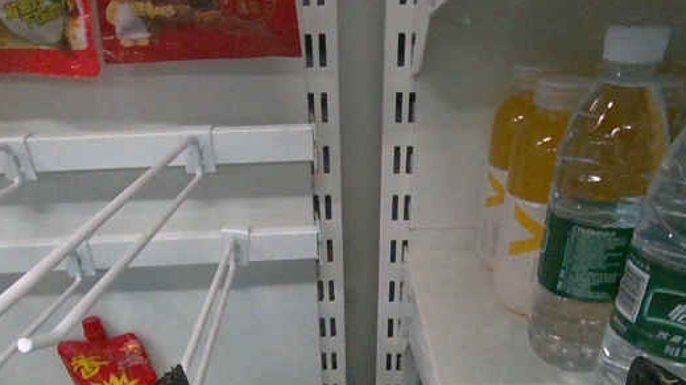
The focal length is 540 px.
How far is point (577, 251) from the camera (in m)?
0.338
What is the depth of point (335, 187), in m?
0.522
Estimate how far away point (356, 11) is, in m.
0.447
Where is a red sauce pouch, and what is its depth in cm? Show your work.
Pixel: (110, 369)
Endpoints: (74, 382), (145, 351)
Size in pixels = √((145 - 74)² + (382 - 351)²) = 77 px
True size ≈ 8.6 cm
Depth = focal length × true size / size in pixels = 540 × 8.6 / 77 = 60.3 cm
